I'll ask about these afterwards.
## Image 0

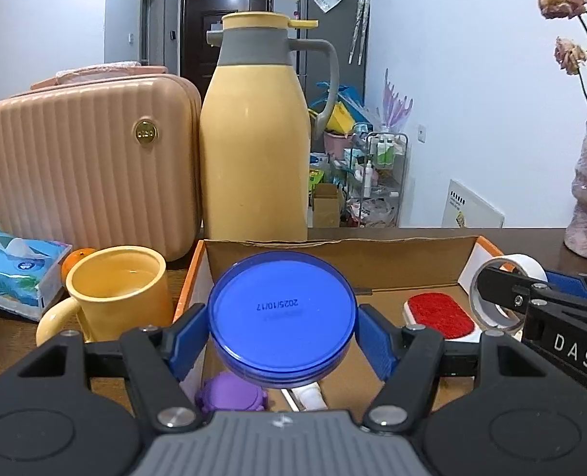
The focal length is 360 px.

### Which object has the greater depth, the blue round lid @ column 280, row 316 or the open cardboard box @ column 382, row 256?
open cardboard box

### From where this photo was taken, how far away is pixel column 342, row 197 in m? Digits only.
2.365

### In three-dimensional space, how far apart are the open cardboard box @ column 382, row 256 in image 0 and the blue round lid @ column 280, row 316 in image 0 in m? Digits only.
0.272

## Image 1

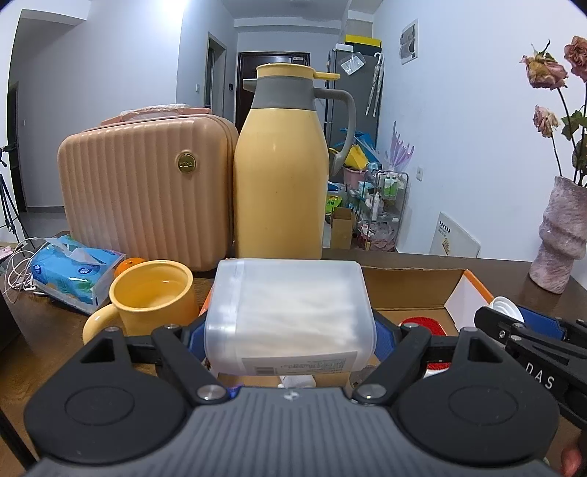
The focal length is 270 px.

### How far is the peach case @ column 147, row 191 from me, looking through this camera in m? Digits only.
0.340

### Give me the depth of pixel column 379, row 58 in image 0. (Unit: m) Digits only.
2.345

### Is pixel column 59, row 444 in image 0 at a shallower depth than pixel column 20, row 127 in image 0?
yes

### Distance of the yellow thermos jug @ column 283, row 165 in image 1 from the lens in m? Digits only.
0.337

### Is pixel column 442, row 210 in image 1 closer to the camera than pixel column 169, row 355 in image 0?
no

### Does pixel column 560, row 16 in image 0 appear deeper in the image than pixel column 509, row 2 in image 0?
no

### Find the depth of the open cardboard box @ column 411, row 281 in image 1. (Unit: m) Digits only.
0.339

